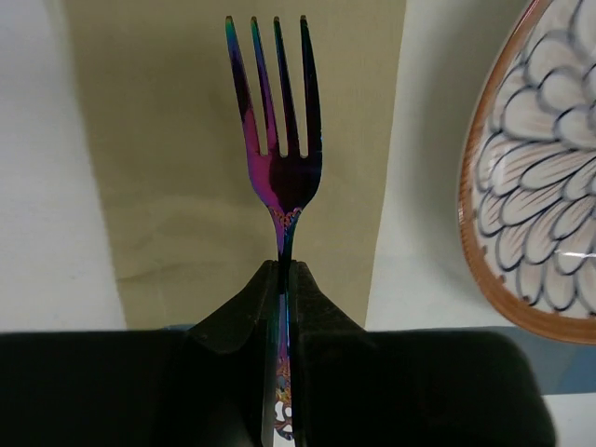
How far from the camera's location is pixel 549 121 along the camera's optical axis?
0.15 meters

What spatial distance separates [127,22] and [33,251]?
4.82 inches

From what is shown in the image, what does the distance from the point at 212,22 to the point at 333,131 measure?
6.1 cm

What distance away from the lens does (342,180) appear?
16.4 cm

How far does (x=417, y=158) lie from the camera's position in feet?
0.53

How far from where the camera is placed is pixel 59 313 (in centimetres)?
20.0

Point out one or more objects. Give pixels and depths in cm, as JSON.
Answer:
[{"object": "fork", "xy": [280, 167], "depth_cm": 12.6}]

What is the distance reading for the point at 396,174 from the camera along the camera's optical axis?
164 millimetres

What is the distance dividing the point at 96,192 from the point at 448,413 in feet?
0.57

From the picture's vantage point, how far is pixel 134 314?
198 mm

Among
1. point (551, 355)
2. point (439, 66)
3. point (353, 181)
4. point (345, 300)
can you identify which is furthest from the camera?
point (551, 355)

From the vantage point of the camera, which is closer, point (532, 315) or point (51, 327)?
point (532, 315)

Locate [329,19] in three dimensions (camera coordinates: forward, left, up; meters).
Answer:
(0.133, -0.010, 0.077)

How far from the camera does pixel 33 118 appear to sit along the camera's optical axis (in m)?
0.15

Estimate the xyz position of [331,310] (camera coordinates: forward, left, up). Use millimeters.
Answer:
(91, -8, -20)

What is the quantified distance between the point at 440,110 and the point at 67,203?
0.17m

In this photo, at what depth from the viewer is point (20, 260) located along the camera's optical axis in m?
0.18

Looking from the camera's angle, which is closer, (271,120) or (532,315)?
(271,120)
